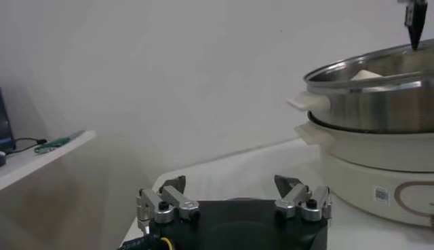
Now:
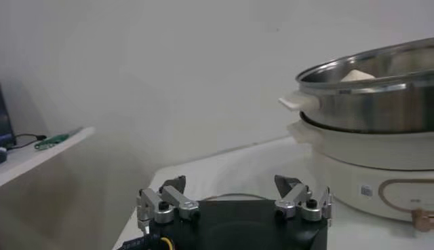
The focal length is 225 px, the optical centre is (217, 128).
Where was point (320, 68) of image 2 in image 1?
[328, 69]
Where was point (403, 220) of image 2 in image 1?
[422, 225]
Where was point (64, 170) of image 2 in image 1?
[65, 174]
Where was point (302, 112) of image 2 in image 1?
[310, 113]
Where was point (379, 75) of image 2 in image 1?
[390, 74]
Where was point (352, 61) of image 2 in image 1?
[361, 61]
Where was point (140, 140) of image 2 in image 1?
[142, 143]
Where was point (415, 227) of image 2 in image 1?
[433, 233]
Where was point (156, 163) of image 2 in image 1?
[158, 166]
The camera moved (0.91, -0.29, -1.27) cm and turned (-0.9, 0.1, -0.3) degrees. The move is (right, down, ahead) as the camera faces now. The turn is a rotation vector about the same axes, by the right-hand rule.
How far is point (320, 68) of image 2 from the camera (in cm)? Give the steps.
Same point in image 1: (328, 69)
Lens distortion: small
Corrected for the turn = (328, 69) rotated by (0.9, -0.1, 0.3) degrees = (328, 66)
Shift in x = 328 − 320 = 8 px, too small to triangulate
Depth ≈ 48.6 cm
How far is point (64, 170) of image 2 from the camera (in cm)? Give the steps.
Same point in image 1: (65, 174)
Lens distortion: small
Corrected for the turn = (65, 174) rotated by (0.9, -0.1, 0.3) degrees = (65, 170)
Shift in x = 65 − 64 = 1 px, too small to triangulate
Depth ≈ 82.1 cm
